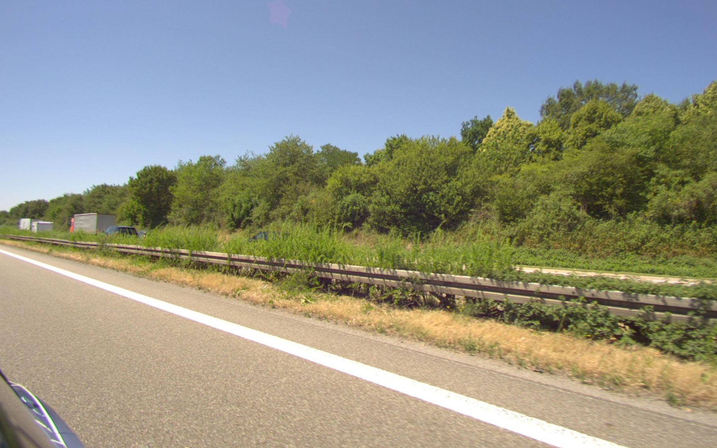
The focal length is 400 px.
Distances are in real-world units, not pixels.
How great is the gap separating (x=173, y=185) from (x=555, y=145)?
210 ft

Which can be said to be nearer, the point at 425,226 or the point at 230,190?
the point at 425,226

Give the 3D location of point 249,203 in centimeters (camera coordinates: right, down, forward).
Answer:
(-1453, -260, 5265)

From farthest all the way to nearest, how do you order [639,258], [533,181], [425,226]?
[425,226]
[533,181]
[639,258]

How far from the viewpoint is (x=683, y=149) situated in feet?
86.3

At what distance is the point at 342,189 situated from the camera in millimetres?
41460

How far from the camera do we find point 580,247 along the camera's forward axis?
24537 millimetres

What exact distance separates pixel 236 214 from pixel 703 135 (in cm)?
4703

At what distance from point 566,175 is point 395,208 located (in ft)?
43.9

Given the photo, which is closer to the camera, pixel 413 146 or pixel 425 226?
pixel 425 226

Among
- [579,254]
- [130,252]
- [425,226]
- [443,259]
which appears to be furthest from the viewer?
[425,226]

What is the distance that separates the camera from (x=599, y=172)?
81.5ft

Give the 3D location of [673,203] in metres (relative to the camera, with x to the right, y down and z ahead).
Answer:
(18.27, -1.15, 22.82)

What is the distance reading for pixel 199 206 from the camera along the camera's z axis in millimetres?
65718

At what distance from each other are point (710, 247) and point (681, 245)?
119 cm

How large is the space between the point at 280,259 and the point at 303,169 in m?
47.4

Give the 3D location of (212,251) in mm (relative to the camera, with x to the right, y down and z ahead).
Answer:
(-4269, 772, 11598)

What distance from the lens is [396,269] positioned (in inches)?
272

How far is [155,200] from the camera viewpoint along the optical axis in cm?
7208

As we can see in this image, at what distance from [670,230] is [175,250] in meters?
25.1

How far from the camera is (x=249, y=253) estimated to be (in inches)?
403

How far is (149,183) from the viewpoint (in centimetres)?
7161

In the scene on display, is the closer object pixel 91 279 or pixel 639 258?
pixel 91 279
